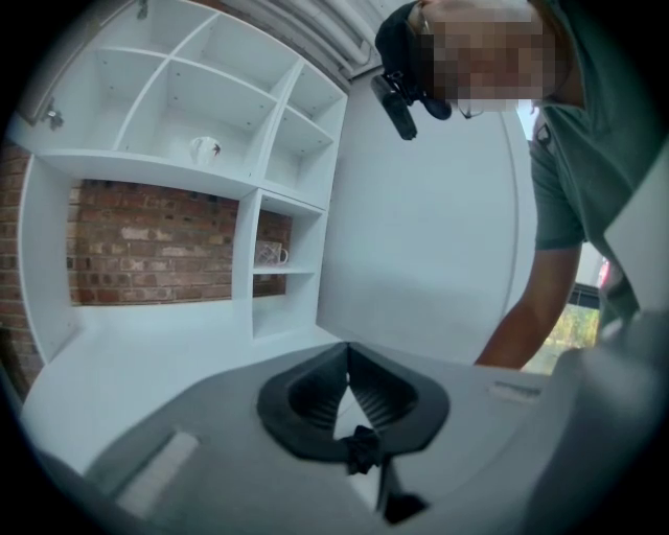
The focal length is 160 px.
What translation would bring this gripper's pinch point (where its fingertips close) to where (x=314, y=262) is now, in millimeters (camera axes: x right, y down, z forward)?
(-127, -63, 561)

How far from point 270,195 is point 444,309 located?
848 millimetres

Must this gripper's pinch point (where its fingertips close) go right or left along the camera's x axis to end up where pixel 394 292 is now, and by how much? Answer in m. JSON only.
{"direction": "right", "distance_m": 0.269}

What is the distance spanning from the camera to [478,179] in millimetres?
538

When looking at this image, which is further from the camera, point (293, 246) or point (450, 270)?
point (293, 246)

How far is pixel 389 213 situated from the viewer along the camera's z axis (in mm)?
822

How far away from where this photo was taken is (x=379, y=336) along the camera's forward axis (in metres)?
0.856

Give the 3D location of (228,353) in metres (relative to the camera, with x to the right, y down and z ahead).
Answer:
(-0.350, 0.274, 0.391)

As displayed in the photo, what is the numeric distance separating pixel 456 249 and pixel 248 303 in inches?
33.33

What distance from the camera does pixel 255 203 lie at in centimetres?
43.0

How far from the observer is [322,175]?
645 millimetres

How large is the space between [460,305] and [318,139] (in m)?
0.983

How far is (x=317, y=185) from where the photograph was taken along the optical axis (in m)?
0.665

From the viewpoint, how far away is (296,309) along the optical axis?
0.766 metres

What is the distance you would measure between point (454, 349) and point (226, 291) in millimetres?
1098

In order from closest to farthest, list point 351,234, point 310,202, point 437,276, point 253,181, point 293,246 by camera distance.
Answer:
1. point 253,181
2. point 310,202
3. point 437,276
4. point 293,246
5. point 351,234

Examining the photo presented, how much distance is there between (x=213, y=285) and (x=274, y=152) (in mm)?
677

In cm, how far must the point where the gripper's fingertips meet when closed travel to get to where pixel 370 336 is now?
88.3

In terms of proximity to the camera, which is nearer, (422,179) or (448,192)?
(448,192)

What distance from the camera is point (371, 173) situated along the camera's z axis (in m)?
0.885

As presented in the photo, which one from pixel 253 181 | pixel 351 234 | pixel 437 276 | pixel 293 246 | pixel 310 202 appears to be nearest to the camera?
pixel 253 181

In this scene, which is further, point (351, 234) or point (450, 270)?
point (351, 234)

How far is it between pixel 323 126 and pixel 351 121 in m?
0.543

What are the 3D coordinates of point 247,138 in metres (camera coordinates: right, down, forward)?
(-0.406, -0.544, 0.513)

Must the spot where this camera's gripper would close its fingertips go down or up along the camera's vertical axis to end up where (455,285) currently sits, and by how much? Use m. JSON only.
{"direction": "down", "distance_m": 0.040}

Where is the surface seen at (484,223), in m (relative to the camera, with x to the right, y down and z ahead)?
(0.615, -0.182, 0.539)

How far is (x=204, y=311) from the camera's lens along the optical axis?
1.621ft
